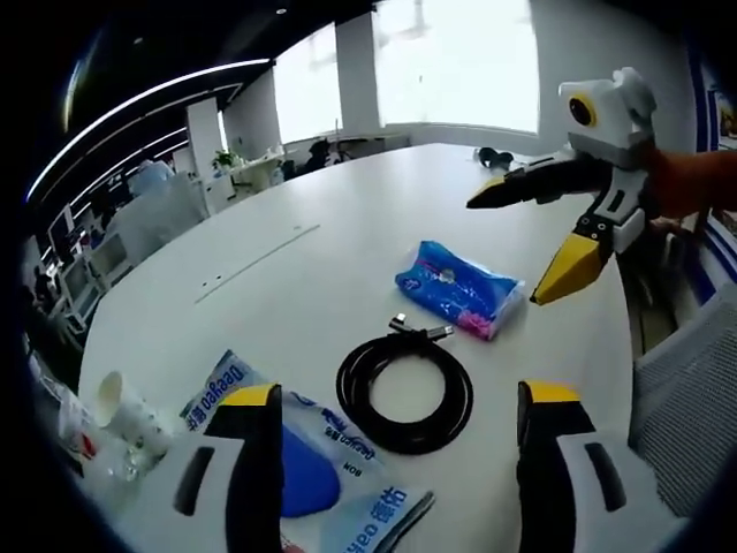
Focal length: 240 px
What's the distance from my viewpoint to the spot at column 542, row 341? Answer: Estimated at 21.5 centimetres.
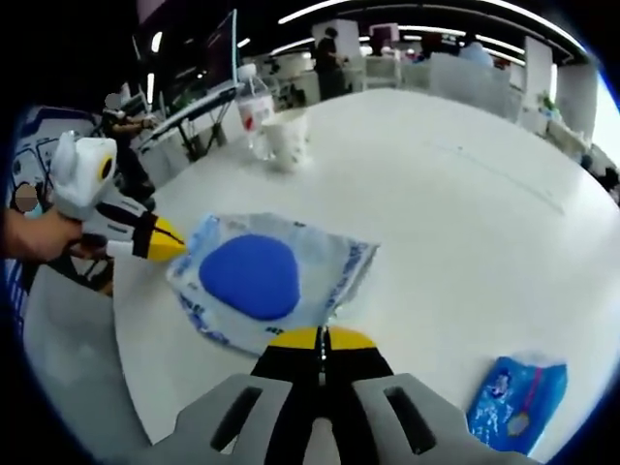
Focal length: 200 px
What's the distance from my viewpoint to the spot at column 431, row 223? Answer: Estimated at 18.7 centimetres.
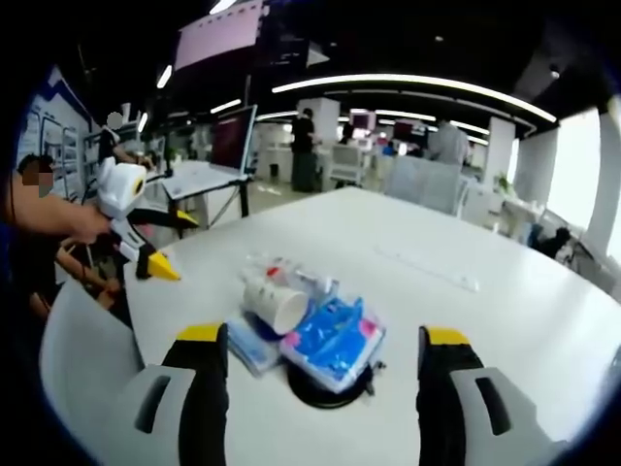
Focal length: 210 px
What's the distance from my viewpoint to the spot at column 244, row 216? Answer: Estimated at 85.0 centimetres.
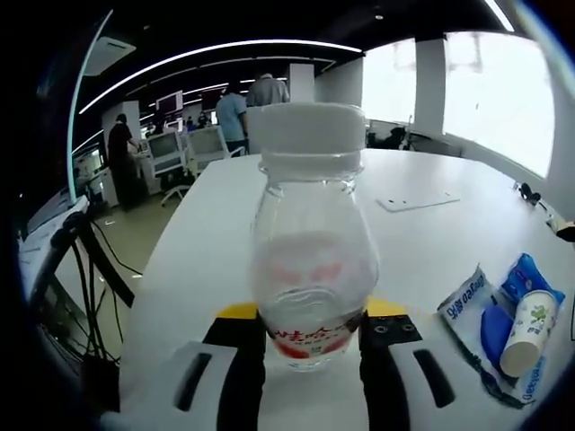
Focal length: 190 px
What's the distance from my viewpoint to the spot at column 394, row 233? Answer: Estimated at 29.3 centimetres.
